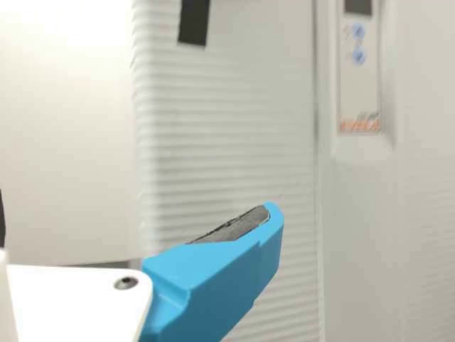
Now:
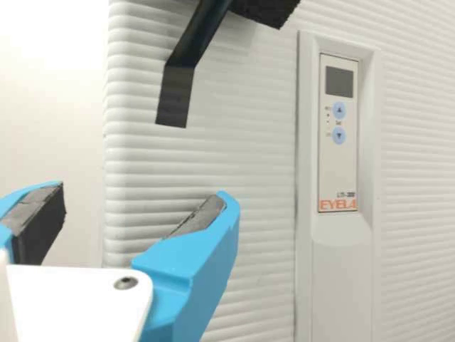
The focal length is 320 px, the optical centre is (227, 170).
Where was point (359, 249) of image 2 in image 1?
[381, 170]
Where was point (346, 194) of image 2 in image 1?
[367, 116]
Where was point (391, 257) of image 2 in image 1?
[415, 178]
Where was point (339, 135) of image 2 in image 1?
[359, 56]
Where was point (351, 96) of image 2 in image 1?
[370, 14]
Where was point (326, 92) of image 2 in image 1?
[345, 12]
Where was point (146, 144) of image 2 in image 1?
[170, 61]
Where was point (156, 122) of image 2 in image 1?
[179, 39]
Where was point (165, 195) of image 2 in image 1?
[189, 110]
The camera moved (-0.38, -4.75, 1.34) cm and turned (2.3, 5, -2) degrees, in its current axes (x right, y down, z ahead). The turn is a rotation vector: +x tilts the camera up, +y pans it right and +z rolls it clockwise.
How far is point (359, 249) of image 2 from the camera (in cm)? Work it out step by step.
In image 1: (381, 170)
Lens distortion: small
With the camera's turn undone = (381, 170) rotated by (-2.3, -5, 2) degrees = (348, 187)
Parallax in y = 187 - 249 = -62 px
Pixels from centre = 187 - 170 = 17 px
Depth = (focal length * move down - pixels from centre * move ahead) / parallax = (320 * (-4.75) - 17 * 1.34) / (-62) = (-1520 - 22.78) / (-62) = -1542.78 / (-62) = 24.9 cm
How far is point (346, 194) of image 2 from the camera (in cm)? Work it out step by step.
In image 1: (367, 116)
Lens distortion: small
With the camera's turn undone = (367, 116) rotated by (-2.3, -5, 2) degrees = (336, 135)
Parallax in y = 135 - 194 = -59 px
Pixels from centre = 135 - 170 = -35 px
Depth = (focal length * move down - pixels from centre * move ahead) / parallax = (320 * (-4.75) - (-35) * 1.34) / (-59) = (-1520 - (-46.9)) / (-59) = -1473.1 / (-59) = 25.0 cm
